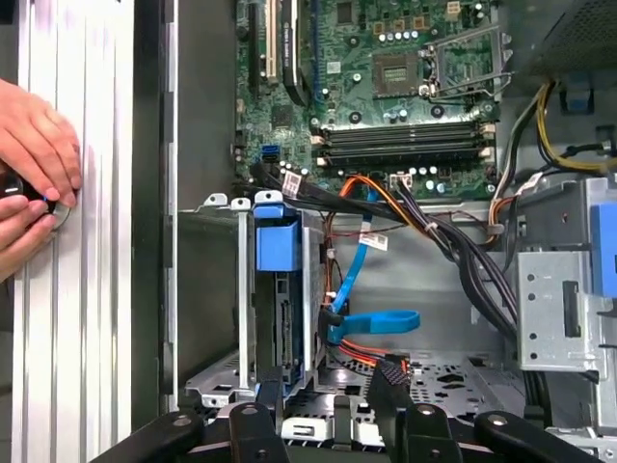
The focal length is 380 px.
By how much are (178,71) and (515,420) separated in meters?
0.244

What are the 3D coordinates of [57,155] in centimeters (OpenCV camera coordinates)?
(-27.5, -8.8, 41.8)

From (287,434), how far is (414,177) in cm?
23.7

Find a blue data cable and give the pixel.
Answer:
(371, 322)

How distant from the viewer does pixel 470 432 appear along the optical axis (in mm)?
111

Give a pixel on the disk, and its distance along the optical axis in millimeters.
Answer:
(286, 322), 230 millimeters

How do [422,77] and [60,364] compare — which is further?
[60,364]

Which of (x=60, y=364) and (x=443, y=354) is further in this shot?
(x=60, y=364)

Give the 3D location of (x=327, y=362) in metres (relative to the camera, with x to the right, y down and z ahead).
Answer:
(0.018, 0.105, 0.317)

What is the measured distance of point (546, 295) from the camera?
19.4 cm

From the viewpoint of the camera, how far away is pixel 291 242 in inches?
8.95

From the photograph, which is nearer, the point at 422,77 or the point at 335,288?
the point at 335,288

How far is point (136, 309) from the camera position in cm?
22.6

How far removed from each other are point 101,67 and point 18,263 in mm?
242

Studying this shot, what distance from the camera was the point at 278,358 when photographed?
0.230 metres

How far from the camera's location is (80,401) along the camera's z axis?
0.431m

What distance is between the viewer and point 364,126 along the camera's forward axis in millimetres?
361

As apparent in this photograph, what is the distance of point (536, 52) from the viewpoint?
271 millimetres

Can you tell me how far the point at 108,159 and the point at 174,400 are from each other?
318 mm
